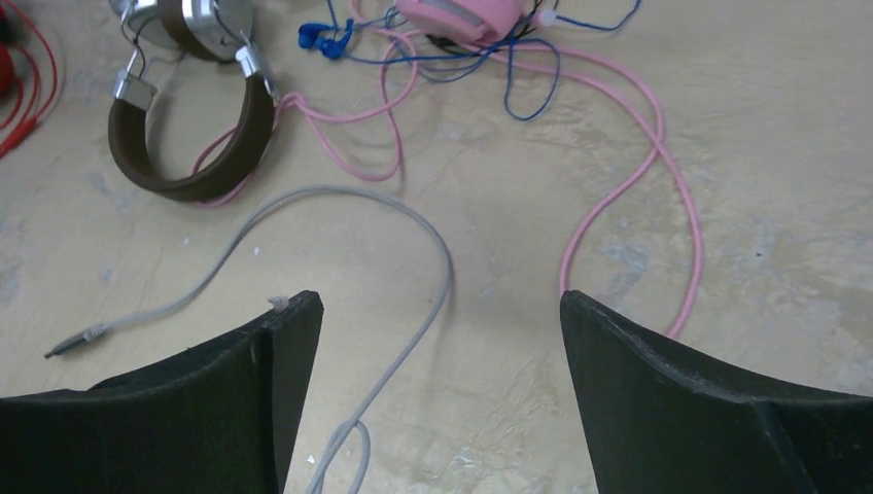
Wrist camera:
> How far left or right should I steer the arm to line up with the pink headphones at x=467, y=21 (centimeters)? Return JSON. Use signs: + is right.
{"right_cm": 1.7}
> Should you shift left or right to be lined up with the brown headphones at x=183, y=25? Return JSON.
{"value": "left"}
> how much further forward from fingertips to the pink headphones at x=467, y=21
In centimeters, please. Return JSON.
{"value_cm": 21.9}
